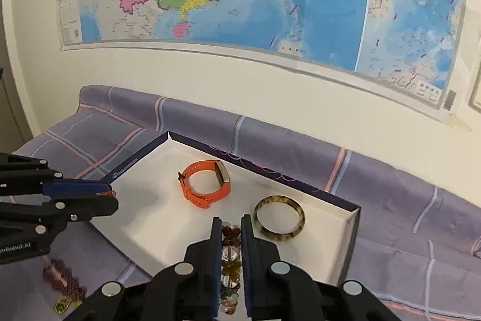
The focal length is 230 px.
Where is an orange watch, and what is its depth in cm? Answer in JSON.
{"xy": [203, 201], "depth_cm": 27.1}
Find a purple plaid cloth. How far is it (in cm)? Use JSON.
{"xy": [403, 255], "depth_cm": 21.7}
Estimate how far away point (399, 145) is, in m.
0.27
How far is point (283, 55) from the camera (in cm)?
29.0
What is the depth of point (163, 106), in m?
0.42
